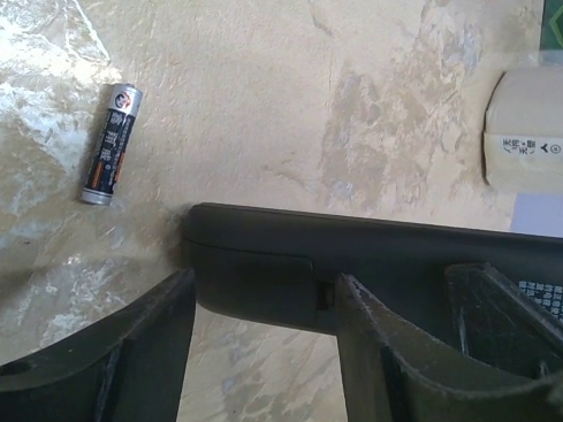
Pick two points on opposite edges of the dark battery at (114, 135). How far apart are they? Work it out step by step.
Physical size ≈ 4.3 cm
Edges: (95, 203), (130, 84)
Size in pixels = sqrt((130 - 95)^2 + (203 - 84)^2) = 124 px
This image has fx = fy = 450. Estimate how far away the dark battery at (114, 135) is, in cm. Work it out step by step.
Distance = focal length * physical size / size in pixels = 450 * 4.3 / 124 = 15.6 cm
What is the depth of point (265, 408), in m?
0.26
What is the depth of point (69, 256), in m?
0.16
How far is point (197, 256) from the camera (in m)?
0.17
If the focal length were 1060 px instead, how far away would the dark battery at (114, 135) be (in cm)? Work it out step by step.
Distance = focal length * physical size / size in pixels = 1060 * 4.3 / 124 = 36.8 cm
